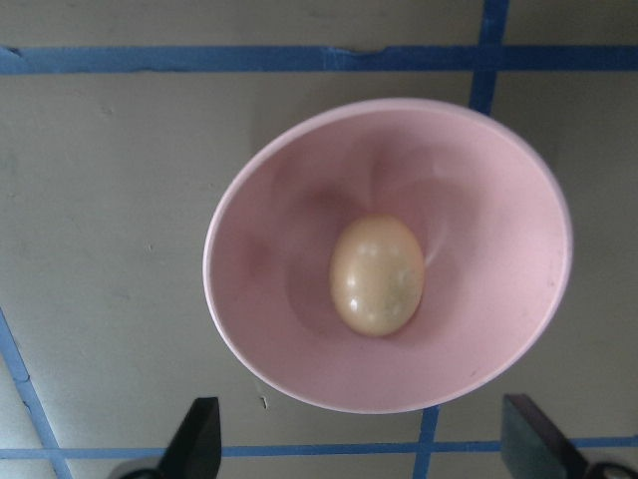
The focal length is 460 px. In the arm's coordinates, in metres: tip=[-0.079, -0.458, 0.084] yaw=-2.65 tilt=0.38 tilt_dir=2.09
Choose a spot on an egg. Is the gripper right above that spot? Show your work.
Egg: pixel (377, 274)
Where the gripper would land: (348, 320)
Offset right in the image ≈ 0.011 m
Offset up in the image ≈ 0.023 m
Image right, in the arm's axes = (cos(yaw), sin(yaw)) = (cos(-2.65), sin(-2.65)) = (-0.882, -0.472)
Image up, in the arm's axes = (-sin(yaw), cos(yaw)) = (0.472, -0.882)
Move = offset right × image right + offset up × image up = 0.011 × (-0.882, -0.472) + 0.023 × (0.472, -0.882) = (0.001, -0.025) m
New position = tip + move = (-0.079, -0.458) + (0.001, -0.025) = (-0.078, -0.483) m
Distance to move = √(0.001² + (-0.025)²) = 0.025 m
Lined up (within 0.02 m)? 0.025 ≥ 0.02, so no
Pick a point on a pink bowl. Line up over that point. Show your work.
Pink bowl: pixel (260, 249)
Where the gripper would land: (348, 320)
Offset right in the image ≈ -0.037 m
Offset up in the image ≈ 0.030 m
Image right, in the arm's axes = (cos(yaw), sin(yaw)) = (cos(-2.65), sin(-2.65)) = (-0.882, -0.472)
Image up, in the arm's axes = (-sin(yaw), cos(yaw)) = (0.472, -0.882)
Move = offset right × image right + offset up × image up = -0.037 × (-0.882, -0.472) + 0.030 × (0.472, -0.882) = (0.047, -0.009) m
New position = tip + move = (-0.079, -0.458) + (0.047, -0.009) = (-0.032, -0.467) m
Distance to move = √(0.047² + (-0.009)²) = 0.048 m
Lined up before the move (within 0.02 m)? 0.048 ≥ 0.02, so no
